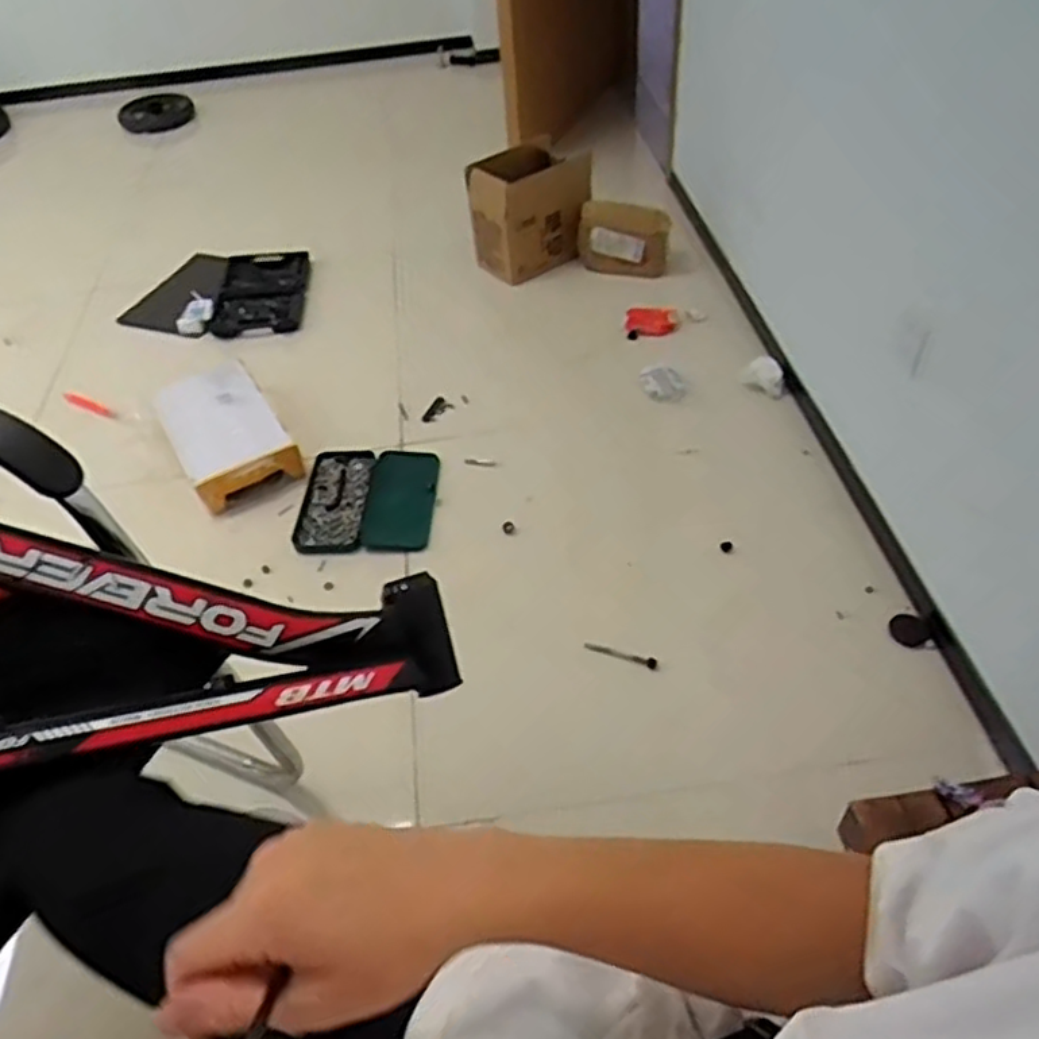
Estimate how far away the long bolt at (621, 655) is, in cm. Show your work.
Edge pixels: (585, 642), (658, 666)
Real size ≈ 12.1 cm
Size in the image = √((658 - 585)² + (666 - 642)²) = 77 px
Focal length ≈ 840 px
Distance = focal length · real size / size in the image = 840 · 12.1 / 77 = 132.0 cm
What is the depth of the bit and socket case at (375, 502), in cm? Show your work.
Edge pixels: (301, 503), (435, 502)
Real size ≈ 25.2 cm
Size in the image = √((435 - 301)² + (503 - 502)²) = 134 px
Distance = focal length · real size / size in the image = 840 · 25.2 / 134 = 158.0 cm
